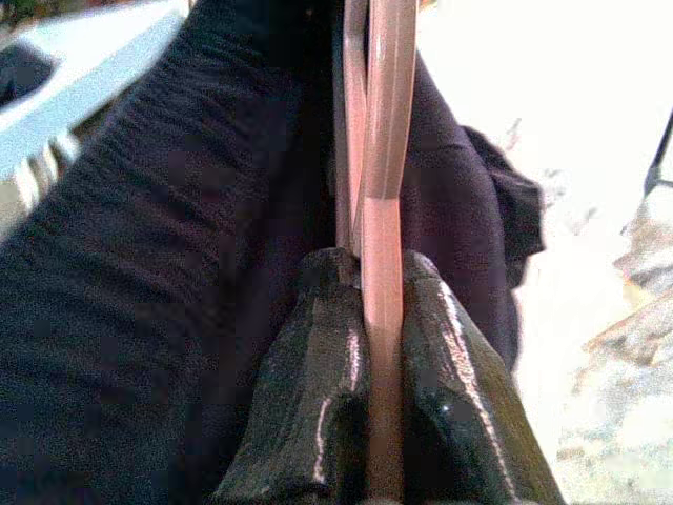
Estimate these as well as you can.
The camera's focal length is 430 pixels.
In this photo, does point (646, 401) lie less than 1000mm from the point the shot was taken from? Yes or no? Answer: Yes.
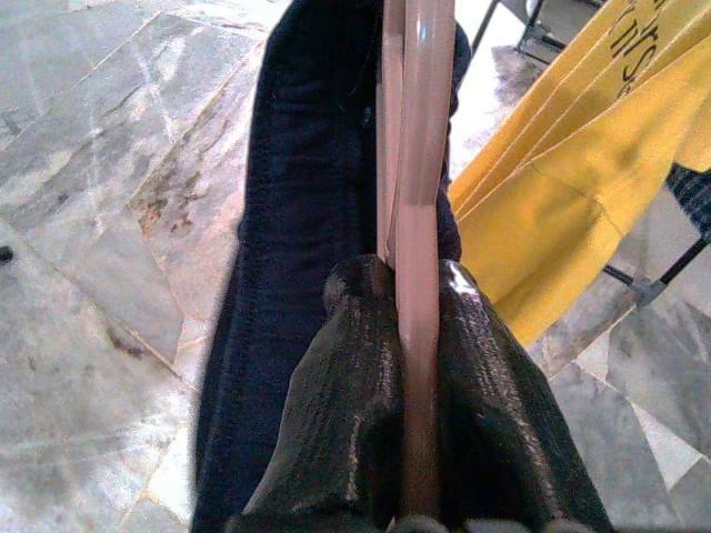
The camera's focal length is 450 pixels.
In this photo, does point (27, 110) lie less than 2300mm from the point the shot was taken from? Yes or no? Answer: Yes.
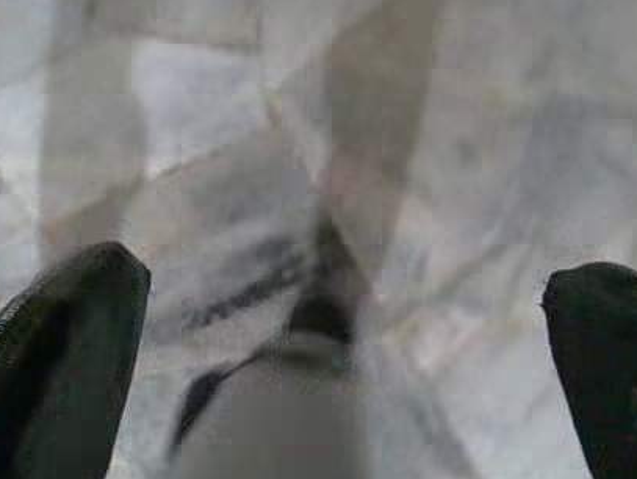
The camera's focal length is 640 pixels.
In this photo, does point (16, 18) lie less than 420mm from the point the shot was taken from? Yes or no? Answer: No.
